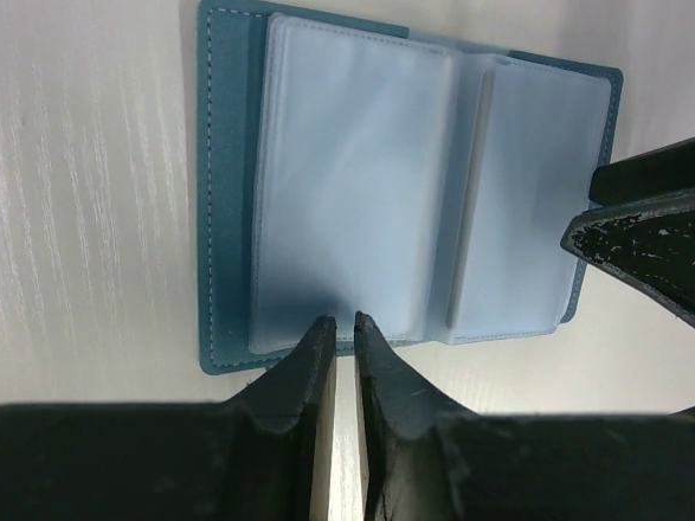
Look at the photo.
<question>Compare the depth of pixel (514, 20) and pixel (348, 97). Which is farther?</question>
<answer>pixel (514, 20)</answer>
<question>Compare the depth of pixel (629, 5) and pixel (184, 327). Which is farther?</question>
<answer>pixel (629, 5)</answer>
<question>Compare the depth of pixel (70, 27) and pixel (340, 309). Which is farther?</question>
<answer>pixel (340, 309)</answer>
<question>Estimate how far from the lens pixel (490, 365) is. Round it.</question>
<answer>approximately 0.19 m</answer>
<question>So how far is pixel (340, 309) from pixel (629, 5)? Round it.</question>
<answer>approximately 0.16 m</answer>
